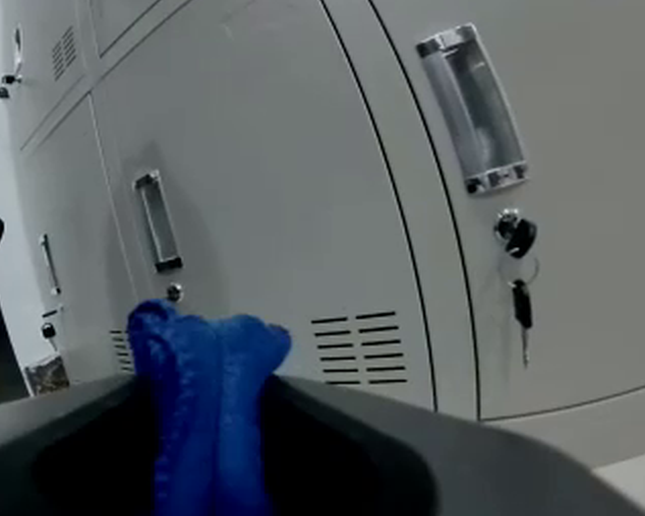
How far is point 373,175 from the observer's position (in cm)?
21.6

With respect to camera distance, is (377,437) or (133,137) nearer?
(377,437)

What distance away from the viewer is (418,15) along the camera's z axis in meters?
0.182

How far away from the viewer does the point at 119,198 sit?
0.290 meters

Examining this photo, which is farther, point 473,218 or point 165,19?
point 165,19

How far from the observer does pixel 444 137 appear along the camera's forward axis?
19.8cm

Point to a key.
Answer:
(513, 252)

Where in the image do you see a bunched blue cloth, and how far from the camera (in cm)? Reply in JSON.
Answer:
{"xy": [206, 447], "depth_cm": 8.0}

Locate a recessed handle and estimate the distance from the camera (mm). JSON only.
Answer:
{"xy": [468, 110], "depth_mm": 189}

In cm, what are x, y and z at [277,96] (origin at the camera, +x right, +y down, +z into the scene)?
(-2.8, -12.5, 22.0)

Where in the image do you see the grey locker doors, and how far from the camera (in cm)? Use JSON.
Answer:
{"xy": [363, 163], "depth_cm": 21.6}

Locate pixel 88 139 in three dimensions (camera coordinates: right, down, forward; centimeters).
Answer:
(-28.3, -15.2, 28.8)

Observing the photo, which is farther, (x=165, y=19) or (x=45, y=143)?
(x=45, y=143)

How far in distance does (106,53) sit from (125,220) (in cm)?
21.2

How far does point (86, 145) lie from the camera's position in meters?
0.291

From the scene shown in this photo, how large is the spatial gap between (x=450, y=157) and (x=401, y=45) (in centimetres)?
8.0

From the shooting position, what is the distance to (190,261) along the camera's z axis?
27.6cm

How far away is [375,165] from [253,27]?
0.495ft

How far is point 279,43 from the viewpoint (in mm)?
210

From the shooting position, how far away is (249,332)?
0.097 meters

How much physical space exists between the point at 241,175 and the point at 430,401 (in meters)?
0.230
